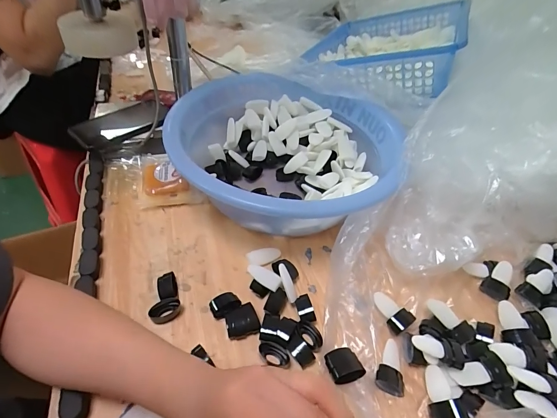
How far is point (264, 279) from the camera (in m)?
0.384
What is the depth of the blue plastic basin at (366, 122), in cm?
49.9
